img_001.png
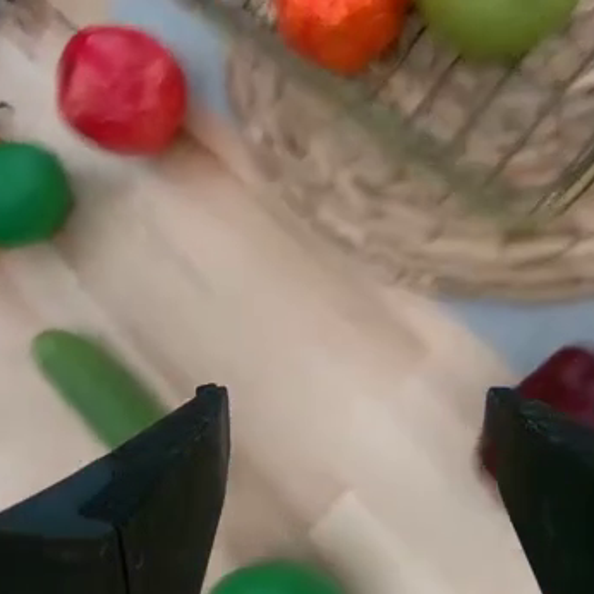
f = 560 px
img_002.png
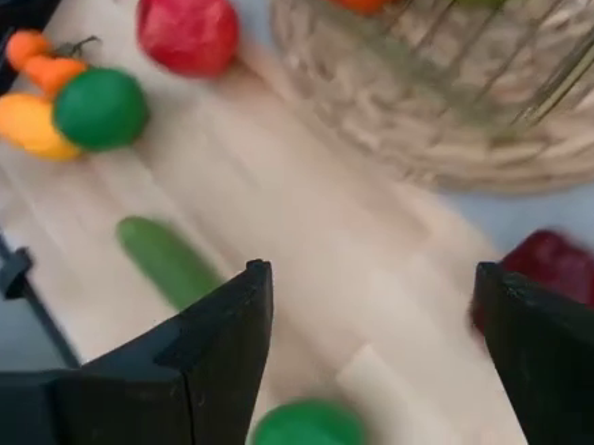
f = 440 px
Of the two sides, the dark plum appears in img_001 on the right.
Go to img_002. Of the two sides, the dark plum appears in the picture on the right.
